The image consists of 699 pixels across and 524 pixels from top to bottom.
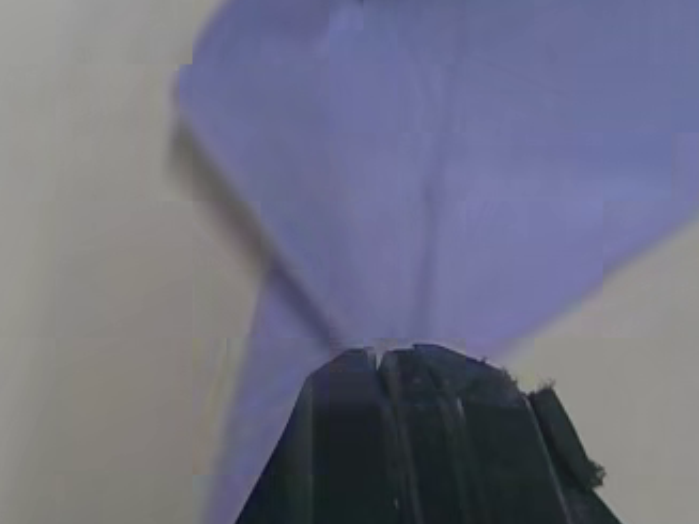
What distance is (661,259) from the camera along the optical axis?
134 millimetres

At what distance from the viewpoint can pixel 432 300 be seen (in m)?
0.12

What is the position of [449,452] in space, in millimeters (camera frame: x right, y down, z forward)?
(8, 15, 66)

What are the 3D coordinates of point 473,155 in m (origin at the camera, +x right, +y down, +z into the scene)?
(0.019, -0.016, 0.131)

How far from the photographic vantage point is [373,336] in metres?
0.11

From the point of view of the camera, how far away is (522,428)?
0.227ft

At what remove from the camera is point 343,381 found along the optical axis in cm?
7.5

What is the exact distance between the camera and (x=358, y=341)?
0.11m

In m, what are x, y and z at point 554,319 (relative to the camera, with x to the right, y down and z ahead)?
(0.030, 0.009, 0.125)

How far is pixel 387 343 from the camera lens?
114 millimetres

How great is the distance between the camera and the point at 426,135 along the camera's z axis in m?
0.13

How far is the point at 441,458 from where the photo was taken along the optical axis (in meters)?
0.07
